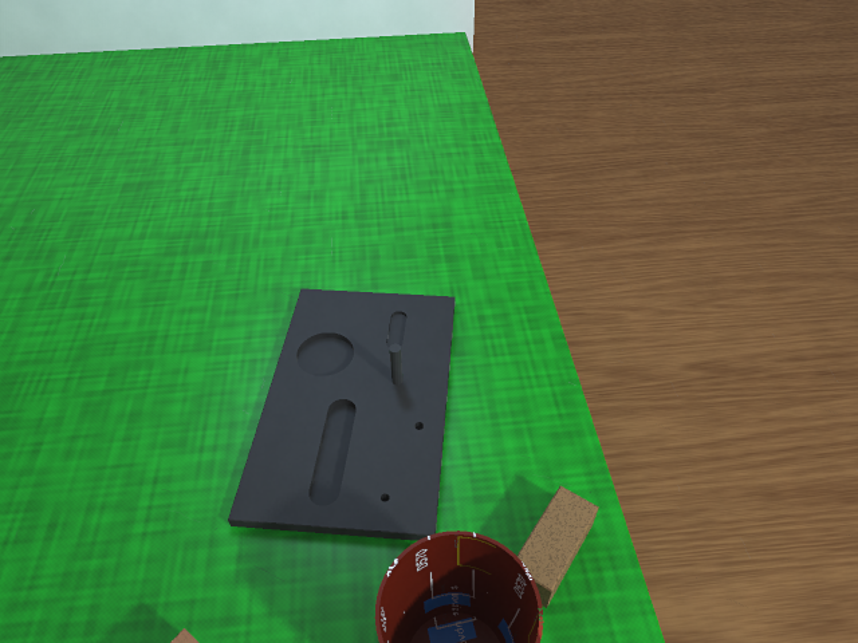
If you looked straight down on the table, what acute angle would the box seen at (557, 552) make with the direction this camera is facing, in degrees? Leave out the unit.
35
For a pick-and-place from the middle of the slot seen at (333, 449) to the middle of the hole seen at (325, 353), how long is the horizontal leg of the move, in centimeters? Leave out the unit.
8.0
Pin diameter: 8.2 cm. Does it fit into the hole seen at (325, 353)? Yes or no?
No
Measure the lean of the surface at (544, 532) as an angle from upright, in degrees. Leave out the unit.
90
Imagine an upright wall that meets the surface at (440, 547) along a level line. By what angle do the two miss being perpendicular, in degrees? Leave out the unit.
88
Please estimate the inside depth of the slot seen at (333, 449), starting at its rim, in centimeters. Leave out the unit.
0.6
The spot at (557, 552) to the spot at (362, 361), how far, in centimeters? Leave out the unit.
18.6
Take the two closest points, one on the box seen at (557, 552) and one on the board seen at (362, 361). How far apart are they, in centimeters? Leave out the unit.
4.6
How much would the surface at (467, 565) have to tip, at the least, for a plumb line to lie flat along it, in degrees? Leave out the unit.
5
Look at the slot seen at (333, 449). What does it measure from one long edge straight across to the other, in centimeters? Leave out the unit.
1.9
